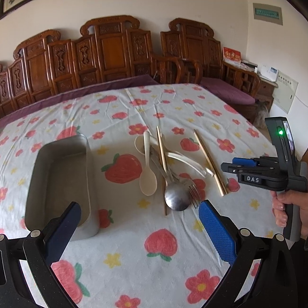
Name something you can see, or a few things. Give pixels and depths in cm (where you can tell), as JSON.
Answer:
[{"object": "rectangular metal tray", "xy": [90, 179]}, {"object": "steel spoon", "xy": [176, 197], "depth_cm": 23.6}, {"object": "cloth", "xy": [130, 239], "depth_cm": 19.2}, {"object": "steel fork", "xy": [194, 192], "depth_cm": 24.5}, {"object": "cream plastic spoon", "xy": [147, 170], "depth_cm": 28.9}, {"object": "single chopstick", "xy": [161, 151], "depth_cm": 30.4}]

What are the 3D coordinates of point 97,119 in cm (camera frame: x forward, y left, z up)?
(43.2, 17.8, 11.2)

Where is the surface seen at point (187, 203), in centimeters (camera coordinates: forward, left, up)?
(23.3, -5.9, -8.3)

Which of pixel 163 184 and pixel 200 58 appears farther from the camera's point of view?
pixel 200 58

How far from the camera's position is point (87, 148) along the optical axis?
0.265m

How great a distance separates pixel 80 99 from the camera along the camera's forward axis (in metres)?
0.564

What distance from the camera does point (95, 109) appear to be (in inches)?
19.08

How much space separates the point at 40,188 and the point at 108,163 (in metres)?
0.158

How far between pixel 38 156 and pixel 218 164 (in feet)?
1.306

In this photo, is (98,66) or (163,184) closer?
(163,184)

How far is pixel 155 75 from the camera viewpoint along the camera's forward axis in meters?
1.077

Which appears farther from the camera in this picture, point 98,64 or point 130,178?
point 98,64

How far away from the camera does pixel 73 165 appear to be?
0.292m

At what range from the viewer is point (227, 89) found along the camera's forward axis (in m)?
1.001

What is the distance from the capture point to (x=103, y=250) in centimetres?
17.4

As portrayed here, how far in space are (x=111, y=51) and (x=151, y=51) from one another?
0.353m

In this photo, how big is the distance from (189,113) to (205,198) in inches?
12.23

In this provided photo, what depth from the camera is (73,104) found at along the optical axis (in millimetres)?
529
